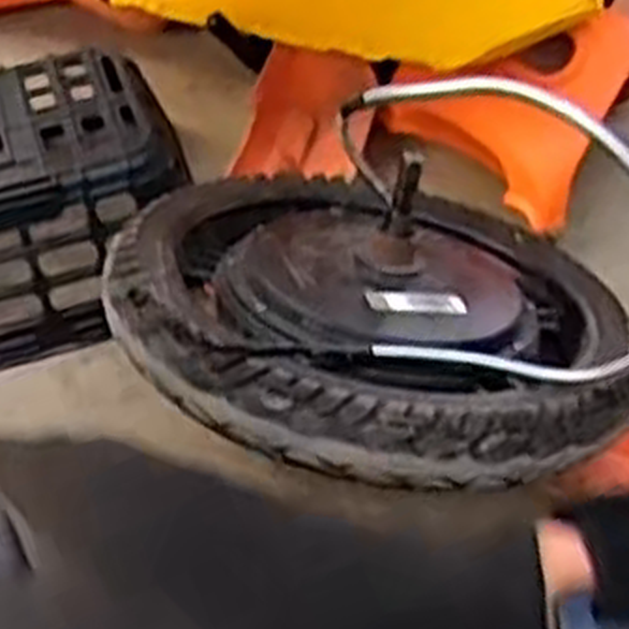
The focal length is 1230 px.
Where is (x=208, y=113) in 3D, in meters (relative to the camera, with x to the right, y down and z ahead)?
(-0.109, -0.207, 1.293)

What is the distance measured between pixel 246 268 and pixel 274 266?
0.083 feet

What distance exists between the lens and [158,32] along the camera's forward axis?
1295 millimetres

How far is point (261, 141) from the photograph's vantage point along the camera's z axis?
115.2 centimetres

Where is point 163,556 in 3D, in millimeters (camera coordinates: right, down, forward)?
(-29, 46, 232)

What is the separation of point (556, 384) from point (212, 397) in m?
0.225

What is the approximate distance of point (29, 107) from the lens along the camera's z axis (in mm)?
1091

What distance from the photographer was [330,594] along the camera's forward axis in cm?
22.6

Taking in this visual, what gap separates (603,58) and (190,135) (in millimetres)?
442

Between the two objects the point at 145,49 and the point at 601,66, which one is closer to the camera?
the point at 601,66

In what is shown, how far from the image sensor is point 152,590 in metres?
0.230

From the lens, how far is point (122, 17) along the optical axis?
1265 millimetres

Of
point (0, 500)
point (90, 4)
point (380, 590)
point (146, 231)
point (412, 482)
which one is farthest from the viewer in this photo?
point (90, 4)

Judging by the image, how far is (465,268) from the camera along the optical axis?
932 millimetres

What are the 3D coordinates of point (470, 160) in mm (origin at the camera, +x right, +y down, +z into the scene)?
(141, -138, 1120)

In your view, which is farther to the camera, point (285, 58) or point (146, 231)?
point (285, 58)

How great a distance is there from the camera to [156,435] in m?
1.037

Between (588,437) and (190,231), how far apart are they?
351mm

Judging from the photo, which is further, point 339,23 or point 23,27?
point 23,27

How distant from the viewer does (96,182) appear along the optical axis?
1001 millimetres

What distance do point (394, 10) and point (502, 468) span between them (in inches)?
22.50

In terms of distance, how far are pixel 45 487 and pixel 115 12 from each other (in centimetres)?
103.8

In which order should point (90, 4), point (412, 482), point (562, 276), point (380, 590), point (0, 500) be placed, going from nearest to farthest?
point (380, 590) < point (0, 500) < point (412, 482) < point (562, 276) < point (90, 4)
